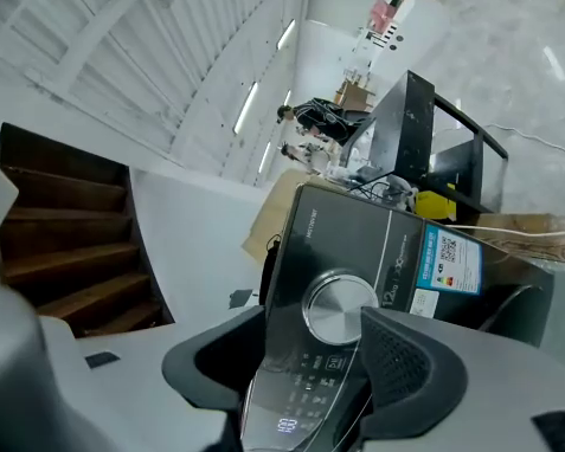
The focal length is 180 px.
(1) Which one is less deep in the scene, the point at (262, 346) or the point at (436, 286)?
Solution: The point at (262, 346)
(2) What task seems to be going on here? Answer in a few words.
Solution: Turning an appliance's knob
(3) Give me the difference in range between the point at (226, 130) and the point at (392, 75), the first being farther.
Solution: 1.398 m
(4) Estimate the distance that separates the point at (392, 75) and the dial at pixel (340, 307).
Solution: 3.668 m
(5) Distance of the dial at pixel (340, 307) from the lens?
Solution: 0.135 m
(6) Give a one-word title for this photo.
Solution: Appliance
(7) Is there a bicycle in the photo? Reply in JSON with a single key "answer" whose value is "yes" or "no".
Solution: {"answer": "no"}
